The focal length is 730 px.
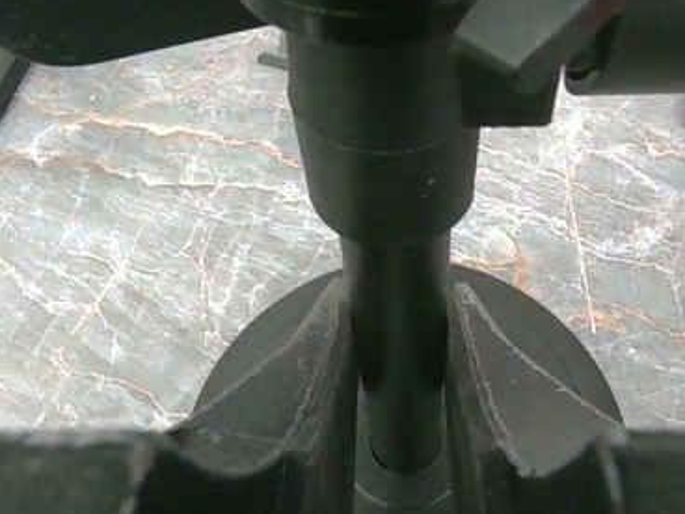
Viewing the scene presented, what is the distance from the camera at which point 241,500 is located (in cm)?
4.7

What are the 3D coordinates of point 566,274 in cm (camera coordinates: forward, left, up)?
(21.8, -6.8, -0.5)

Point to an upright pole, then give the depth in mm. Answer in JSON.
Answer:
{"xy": [401, 310], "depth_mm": 114}

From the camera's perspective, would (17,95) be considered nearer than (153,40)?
No

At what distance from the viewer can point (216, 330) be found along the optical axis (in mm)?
218

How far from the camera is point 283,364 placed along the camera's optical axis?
0.338 feet

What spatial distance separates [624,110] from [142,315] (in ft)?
0.576

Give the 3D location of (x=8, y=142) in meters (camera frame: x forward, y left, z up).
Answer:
(0.263, 0.116, 0.041)

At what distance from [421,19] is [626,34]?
0.021 m

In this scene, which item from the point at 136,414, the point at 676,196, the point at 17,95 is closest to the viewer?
the point at 136,414

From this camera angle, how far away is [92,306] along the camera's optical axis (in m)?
0.226

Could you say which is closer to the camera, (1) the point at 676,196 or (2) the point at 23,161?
(1) the point at 676,196

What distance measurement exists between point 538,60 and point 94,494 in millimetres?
48

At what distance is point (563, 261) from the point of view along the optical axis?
0.722 ft

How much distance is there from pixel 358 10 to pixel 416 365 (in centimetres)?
7.3

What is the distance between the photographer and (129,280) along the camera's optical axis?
0.229 m

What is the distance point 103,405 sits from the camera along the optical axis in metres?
0.209

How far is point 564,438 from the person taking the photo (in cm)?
7.3
